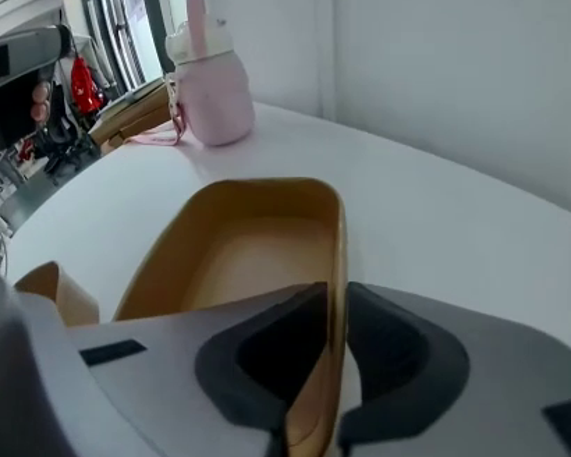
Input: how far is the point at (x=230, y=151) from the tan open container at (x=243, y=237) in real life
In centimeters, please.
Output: 16.1 cm
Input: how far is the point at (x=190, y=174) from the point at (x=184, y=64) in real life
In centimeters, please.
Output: 13.7 cm
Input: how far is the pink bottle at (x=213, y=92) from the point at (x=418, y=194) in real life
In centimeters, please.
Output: 26.9 cm
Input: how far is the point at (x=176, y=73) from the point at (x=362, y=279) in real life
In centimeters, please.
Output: 31.0 cm
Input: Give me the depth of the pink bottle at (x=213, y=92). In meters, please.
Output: 0.231 m
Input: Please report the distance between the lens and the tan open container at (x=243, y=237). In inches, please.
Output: 7.1 in
